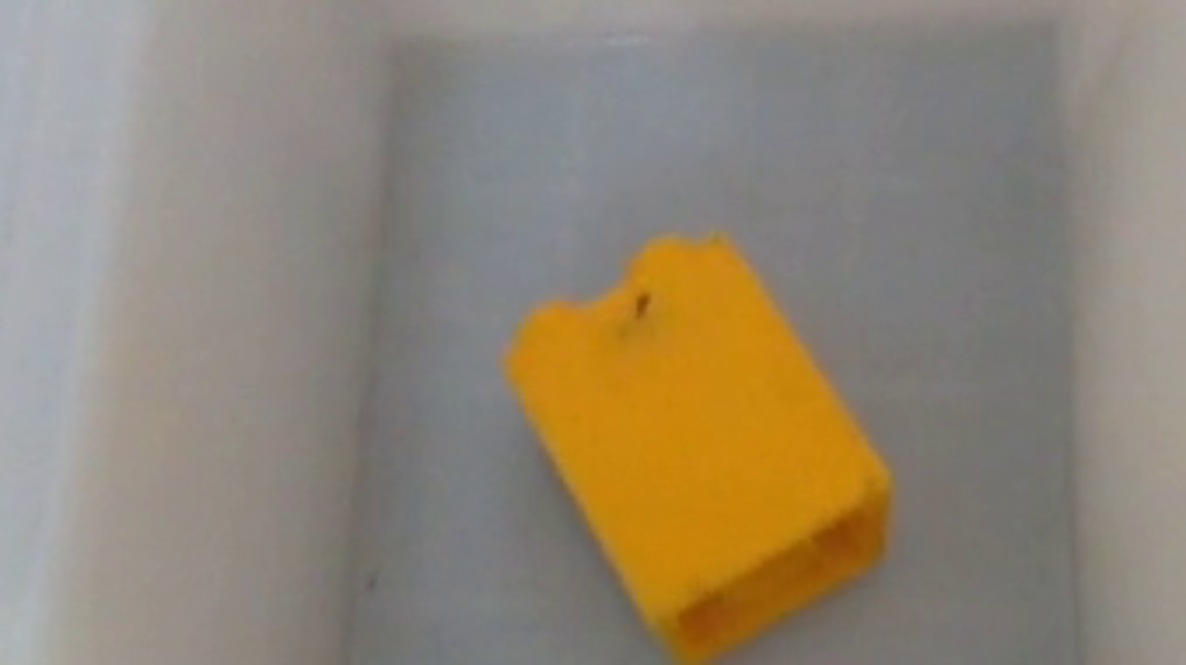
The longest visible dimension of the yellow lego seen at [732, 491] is 5 cm.
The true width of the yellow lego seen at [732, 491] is 3 cm.
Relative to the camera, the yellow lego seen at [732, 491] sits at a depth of 15 cm.
